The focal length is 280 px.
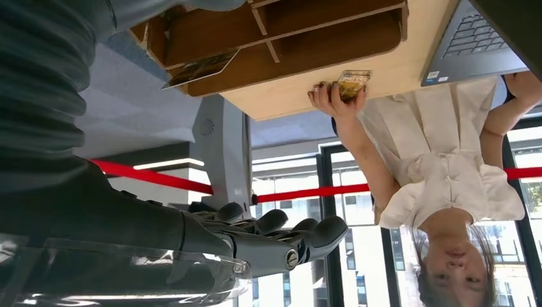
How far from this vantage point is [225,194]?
1.13m

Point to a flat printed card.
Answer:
(199,68)
